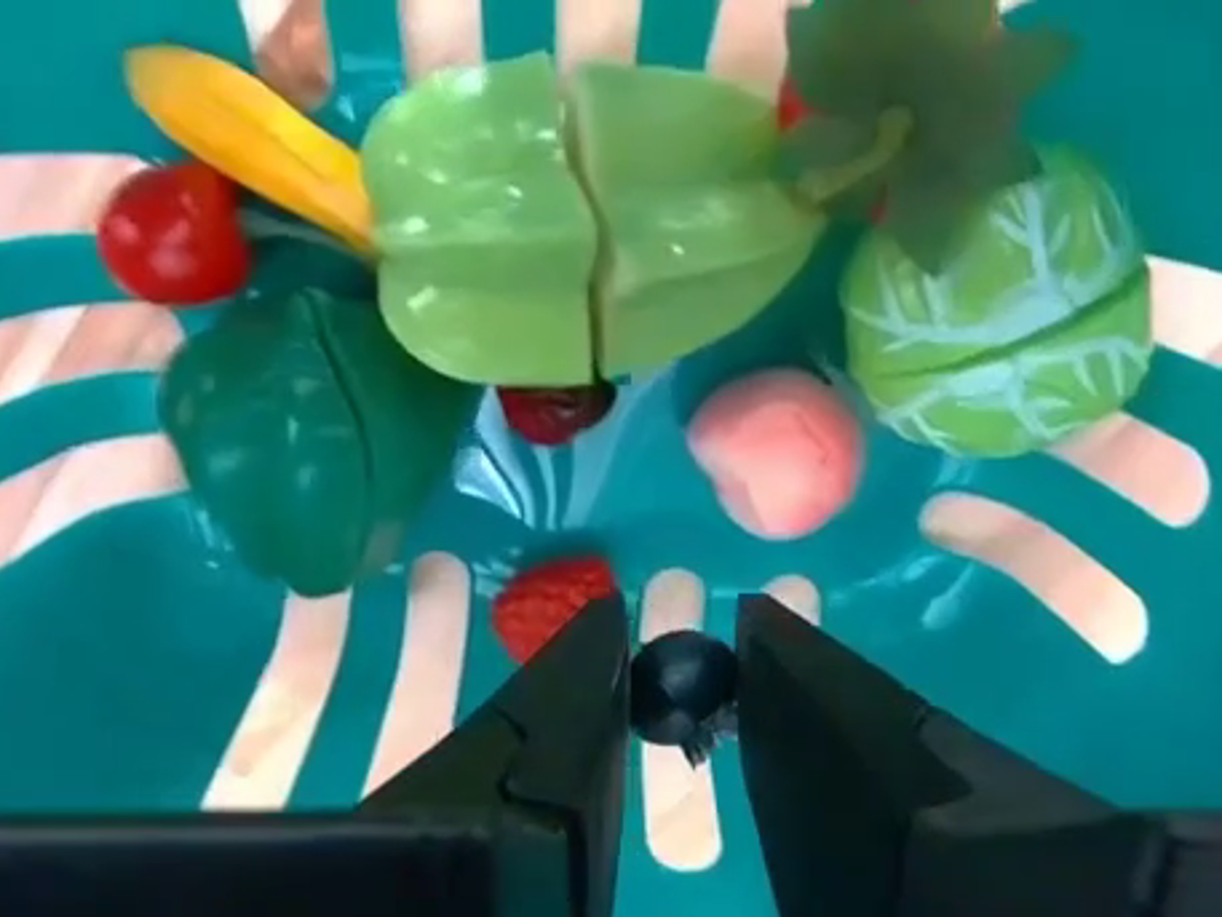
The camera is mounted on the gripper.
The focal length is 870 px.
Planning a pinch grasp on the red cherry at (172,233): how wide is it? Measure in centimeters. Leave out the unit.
2.4
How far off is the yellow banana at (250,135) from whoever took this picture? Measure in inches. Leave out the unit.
5.8
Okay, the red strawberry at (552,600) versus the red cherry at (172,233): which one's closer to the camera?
red cherry
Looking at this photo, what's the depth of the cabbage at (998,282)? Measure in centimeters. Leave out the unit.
13.1
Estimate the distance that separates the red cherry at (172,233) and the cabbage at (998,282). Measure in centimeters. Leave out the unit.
13.7
